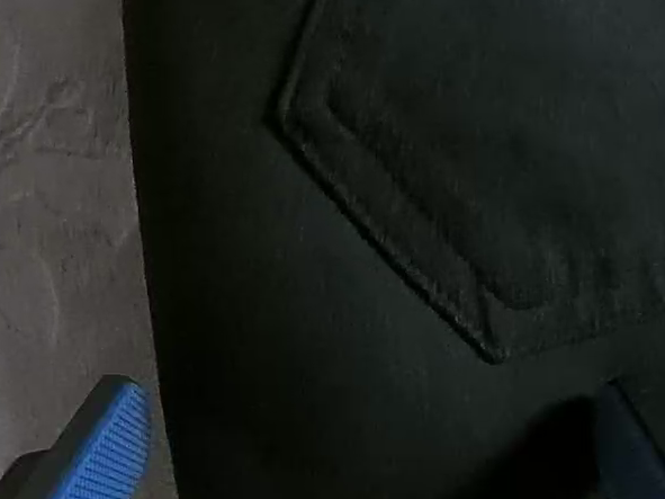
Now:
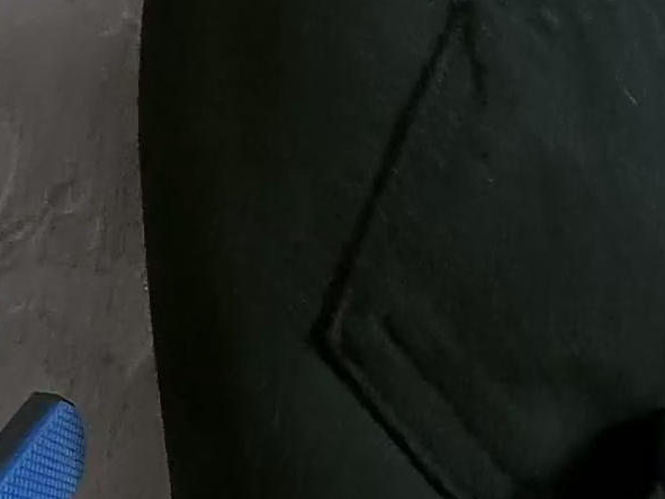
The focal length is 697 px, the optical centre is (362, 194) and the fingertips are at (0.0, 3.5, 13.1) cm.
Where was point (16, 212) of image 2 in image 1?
[17, 111]
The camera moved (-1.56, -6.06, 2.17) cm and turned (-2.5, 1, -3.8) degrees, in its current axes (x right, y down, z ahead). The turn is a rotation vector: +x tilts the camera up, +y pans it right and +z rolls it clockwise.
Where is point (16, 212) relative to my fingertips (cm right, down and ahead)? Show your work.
Match in image 1: (17, 111)
Lens distortion: too large to triangulate
Depth ≈ 22.6 cm
Right of the camera ≈ -12.3 cm
Down from the camera ≈ 0.6 cm
Offset = (right, down, depth) - fingertips = (-12.3, 0.6, 22.6) - (0.0, 3.5, 13.1) = (-12.3, -2.9, 9.5) cm
Between the fingers? no
